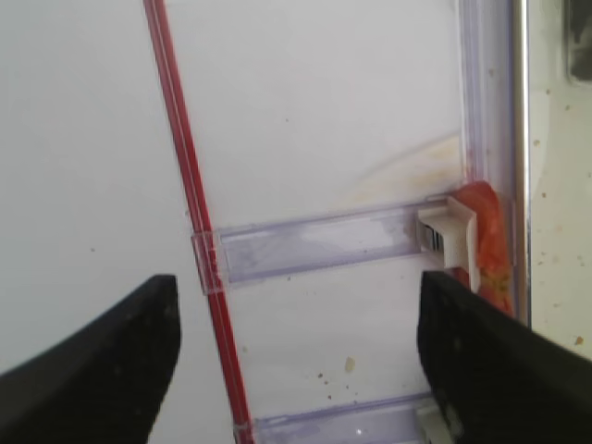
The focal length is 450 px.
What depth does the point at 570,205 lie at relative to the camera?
275 millimetres

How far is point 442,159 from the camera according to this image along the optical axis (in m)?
0.27

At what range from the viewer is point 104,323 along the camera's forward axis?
0.296ft

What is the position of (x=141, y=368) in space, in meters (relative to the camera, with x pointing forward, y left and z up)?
(0.095, 0.033, -0.035)

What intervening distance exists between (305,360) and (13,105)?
22.8cm

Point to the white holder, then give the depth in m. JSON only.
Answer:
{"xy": [449, 239], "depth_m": 0.232}

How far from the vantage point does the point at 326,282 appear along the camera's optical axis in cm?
28.4

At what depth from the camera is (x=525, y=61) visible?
25.2 cm

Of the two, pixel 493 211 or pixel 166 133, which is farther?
pixel 166 133

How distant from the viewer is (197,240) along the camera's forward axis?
272 mm

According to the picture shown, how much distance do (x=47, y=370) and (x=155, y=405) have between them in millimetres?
37

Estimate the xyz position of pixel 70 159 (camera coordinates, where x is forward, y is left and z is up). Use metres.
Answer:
(0.257, 0.127, 0.023)

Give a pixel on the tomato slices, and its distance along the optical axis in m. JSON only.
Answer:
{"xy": [489, 242], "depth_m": 0.221}

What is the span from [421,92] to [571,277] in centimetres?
15.3

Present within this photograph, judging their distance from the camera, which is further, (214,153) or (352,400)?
(352,400)

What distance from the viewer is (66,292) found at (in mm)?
278

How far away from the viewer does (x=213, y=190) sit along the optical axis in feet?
0.87

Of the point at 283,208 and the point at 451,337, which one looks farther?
the point at 283,208

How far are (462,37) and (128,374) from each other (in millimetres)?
236
